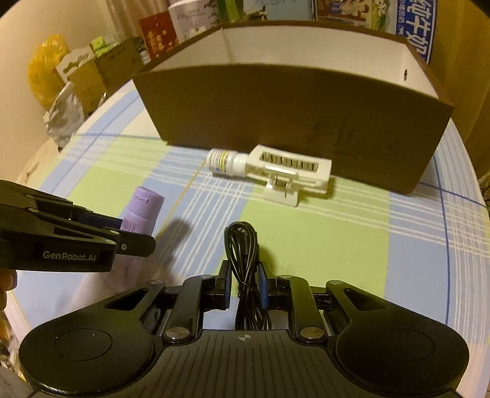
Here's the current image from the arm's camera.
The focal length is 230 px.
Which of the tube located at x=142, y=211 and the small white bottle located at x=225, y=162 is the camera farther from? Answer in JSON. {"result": "small white bottle"}
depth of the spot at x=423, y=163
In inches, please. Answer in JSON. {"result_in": 6.5}
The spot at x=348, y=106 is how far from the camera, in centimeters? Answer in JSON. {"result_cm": 16.1}
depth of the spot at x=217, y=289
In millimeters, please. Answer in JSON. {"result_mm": 93}
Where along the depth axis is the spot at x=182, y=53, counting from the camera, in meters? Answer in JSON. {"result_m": 0.283}
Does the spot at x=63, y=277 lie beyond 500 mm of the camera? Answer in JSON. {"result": false}
